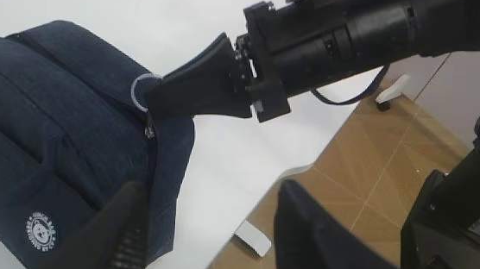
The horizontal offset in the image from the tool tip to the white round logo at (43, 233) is fourteen centimetres to the left.
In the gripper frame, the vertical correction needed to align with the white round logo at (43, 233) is sixteen centimetres down.
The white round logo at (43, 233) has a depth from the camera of thirty-five centimetres.
